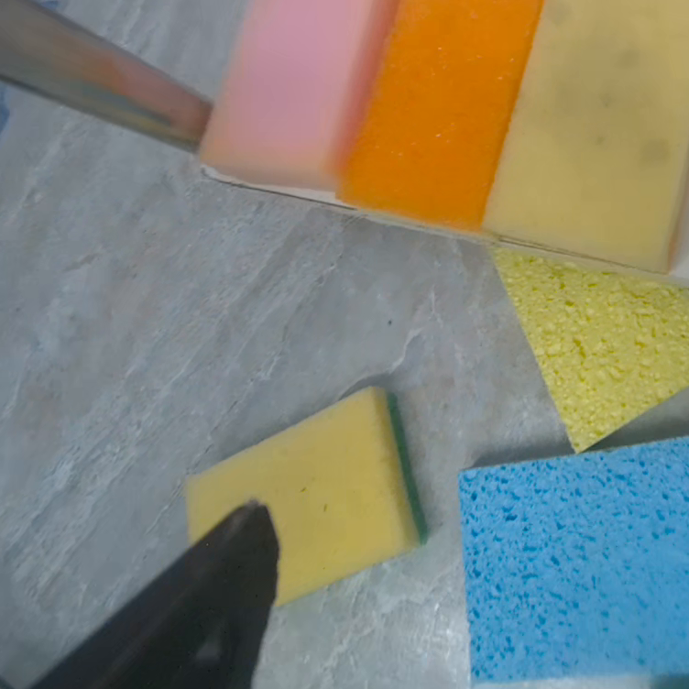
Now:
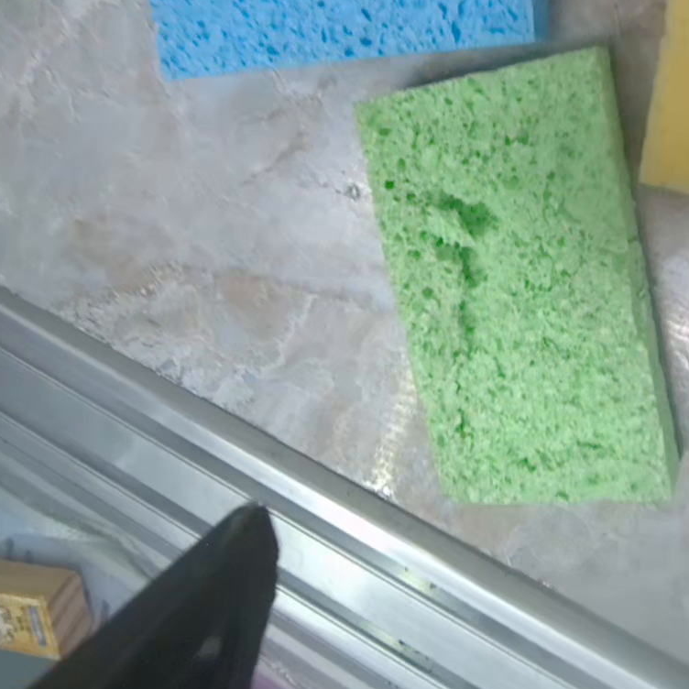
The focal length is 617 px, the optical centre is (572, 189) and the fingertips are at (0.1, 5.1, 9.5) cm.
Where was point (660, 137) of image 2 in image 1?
out of view
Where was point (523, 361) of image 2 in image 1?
out of view
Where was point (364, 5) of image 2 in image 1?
[639, 633]
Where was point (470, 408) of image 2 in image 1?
out of view
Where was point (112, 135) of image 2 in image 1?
out of view
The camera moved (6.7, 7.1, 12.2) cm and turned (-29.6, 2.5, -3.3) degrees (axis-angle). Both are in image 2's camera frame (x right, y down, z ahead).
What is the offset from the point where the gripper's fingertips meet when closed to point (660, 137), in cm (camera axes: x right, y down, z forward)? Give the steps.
Same point in image 1: out of view, so can't triangulate
Estimated depth ≈ 15.7 cm
Right of the camera = (x - centre x) * depth / focal length = (660 - 572) * 15.7 / 617 = 2.2 cm
Down from the camera = (y - centre y) * depth / focal length = (137 - 189) * 15.7 / 617 = -1.3 cm
From the fingertips = (right, down, depth) - fingertips = (2.2, -1.3, 15.7) - (0.1, 5.1, 9.5) = (2.1, -6.4, 6.2) cm
Between the fingers? no
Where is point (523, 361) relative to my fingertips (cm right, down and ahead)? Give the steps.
Same point in image 1: out of view, so can't triangulate
Estimated depth ≈ 17.9 cm
Right of the camera ≈ -1.4 cm
Down from the camera ≈ 4.7 cm
From the fingertips = (right, down, depth) - fingertips = (-1.4, 4.7, 17.9) - (0.1, 5.1, 9.5) = (-1.5, -0.4, 8.4) cm
Between the fingers? no
